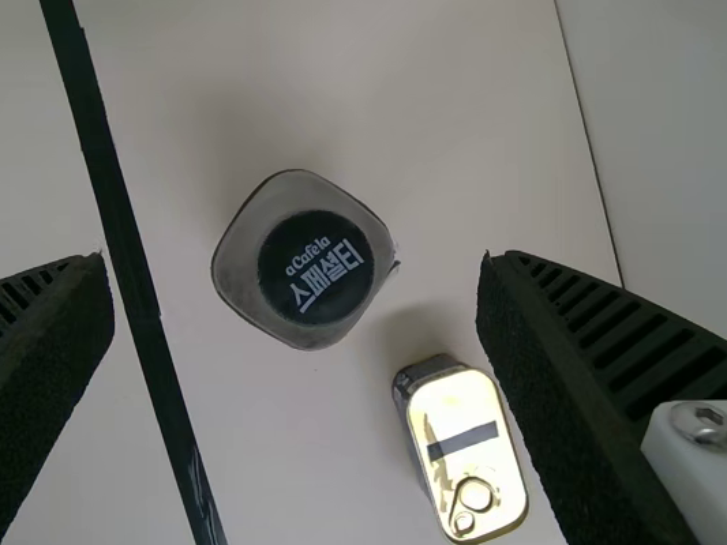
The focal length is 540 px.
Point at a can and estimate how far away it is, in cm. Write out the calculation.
Location: (449, 405)
Opposite edges: (415, 463), (509, 433)
Apparent span = √((509 - 415)² + (463 - 433)²) = 99 px
Real span ≈ 5.7 cm
Depth = focal length × real span / apparent span = 540 × 5.7 / 99 = 31.1 cm
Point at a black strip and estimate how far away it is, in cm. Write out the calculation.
Location: (483, 432)
Opposite edges: (428, 454), (496, 427)
Apparent span = √((496 - 428)² + (454 - 427)²) = 73 px
Real span ≈ 4.3 cm
Depth = focal length × real span / apparent span = 540 × 4.3 / 73 = 31.8 cm
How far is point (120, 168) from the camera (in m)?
0.32
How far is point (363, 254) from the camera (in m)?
0.18
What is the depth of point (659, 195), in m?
0.32
